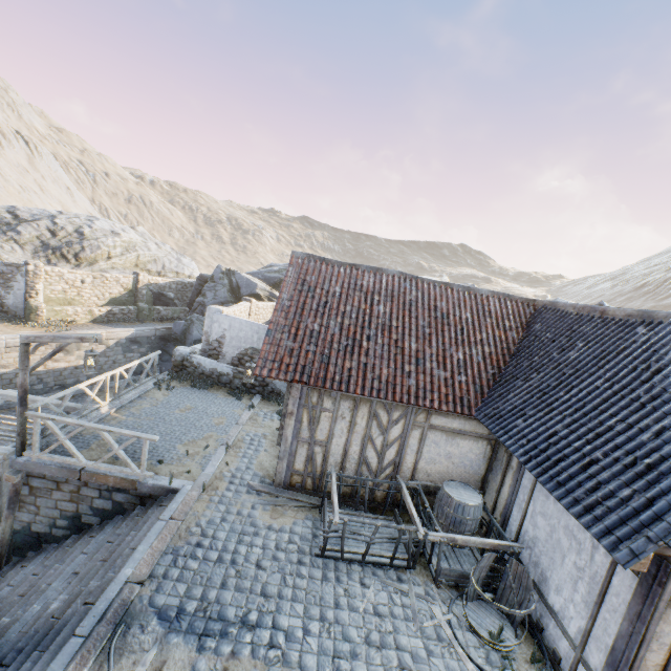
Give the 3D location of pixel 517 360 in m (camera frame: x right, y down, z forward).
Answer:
(4.77, 0.65, 8.80)

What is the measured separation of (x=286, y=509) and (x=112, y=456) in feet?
15.4

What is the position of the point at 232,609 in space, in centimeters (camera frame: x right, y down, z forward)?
(-167, 444, 543)

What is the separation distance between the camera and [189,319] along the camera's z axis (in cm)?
2261

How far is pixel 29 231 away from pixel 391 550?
31.5 metres

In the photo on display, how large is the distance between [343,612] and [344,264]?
832cm

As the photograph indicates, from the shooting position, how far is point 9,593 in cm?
686

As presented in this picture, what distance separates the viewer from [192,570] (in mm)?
5953

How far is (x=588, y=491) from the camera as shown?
4746 millimetres

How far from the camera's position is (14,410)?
15523 mm

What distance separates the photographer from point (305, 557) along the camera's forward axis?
671 cm

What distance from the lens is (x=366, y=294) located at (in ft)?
32.2

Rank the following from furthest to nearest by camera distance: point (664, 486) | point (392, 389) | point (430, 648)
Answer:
1. point (392, 389)
2. point (430, 648)
3. point (664, 486)

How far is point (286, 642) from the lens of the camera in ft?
16.8

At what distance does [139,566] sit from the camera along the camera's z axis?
19.0 feet

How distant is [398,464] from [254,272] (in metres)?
23.9

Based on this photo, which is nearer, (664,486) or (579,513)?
(664,486)

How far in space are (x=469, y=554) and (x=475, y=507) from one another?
106 cm

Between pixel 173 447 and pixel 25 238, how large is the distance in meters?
24.7

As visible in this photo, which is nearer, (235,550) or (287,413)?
(235,550)

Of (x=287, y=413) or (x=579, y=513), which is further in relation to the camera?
(x=287, y=413)

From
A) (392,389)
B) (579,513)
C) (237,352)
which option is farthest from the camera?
(237,352)

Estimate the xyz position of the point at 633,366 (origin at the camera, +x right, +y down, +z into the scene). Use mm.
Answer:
(5317, 551, 5980)
